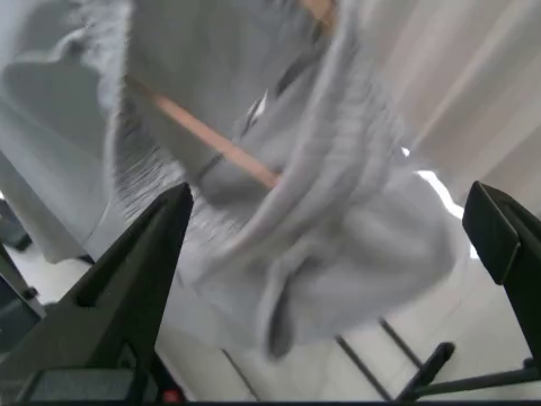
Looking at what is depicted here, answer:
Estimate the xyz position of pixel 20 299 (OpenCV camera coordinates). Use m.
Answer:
(-0.205, 0.080, 0.317)

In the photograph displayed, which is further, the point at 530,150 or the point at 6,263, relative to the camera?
the point at 530,150

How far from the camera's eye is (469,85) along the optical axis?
1122 millimetres

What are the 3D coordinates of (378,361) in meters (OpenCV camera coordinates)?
(0.311, 0.457, 1.025)

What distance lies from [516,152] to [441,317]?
577 mm

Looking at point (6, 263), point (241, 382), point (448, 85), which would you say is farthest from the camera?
point (448, 85)

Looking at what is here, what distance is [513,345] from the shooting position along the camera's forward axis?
1.10m

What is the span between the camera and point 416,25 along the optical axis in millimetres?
1195

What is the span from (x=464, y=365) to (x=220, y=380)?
0.73 metres

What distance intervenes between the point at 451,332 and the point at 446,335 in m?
0.02

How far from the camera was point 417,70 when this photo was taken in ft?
4.14

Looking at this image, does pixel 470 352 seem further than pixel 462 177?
No

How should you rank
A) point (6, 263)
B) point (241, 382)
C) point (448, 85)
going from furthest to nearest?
point (448, 85) → point (241, 382) → point (6, 263)

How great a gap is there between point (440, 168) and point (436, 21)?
52.3 centimetres

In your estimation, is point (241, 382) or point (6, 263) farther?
point (241, 382)

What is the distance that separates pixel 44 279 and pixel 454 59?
1.35 meters

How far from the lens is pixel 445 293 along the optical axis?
3.829 ft

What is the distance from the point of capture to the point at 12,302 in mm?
313

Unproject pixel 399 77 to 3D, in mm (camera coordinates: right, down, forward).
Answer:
(488, -476, 1341)

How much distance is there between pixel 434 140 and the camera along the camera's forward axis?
4.314 ft

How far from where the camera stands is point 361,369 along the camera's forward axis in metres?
1.00

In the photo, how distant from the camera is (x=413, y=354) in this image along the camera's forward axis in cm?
105.1

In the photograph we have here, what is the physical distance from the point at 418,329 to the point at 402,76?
899 millimetres
